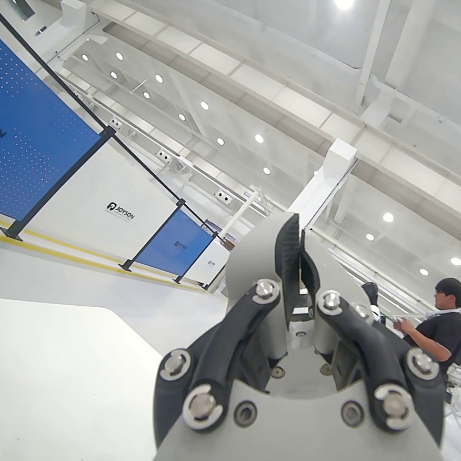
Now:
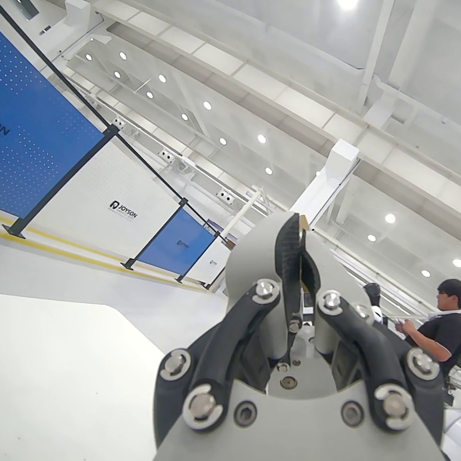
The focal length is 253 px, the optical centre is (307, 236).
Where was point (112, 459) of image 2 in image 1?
[110, 458]
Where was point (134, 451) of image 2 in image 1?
[131, 451]
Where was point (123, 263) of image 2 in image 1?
[121, 265]
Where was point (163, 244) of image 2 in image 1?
[161, 245]
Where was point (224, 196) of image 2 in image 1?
[222, 196]
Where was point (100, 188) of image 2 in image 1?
[97, 189]
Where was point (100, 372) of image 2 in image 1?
[98, 374]
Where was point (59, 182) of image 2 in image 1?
[56, 184]
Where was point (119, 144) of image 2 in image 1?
[116, 146]
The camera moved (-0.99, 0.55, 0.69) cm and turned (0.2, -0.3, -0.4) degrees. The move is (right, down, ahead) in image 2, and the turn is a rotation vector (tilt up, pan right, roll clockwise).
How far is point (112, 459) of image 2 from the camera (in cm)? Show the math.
In image 1: (110, 458)
Lens distortion: too large to triangulate
Depth by eye ~ 28.4 cm
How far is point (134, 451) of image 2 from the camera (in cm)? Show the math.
In image 1: (131, 451)
Lens distortion: too large to triangulate
Depth by eye ~ 31.6 cm
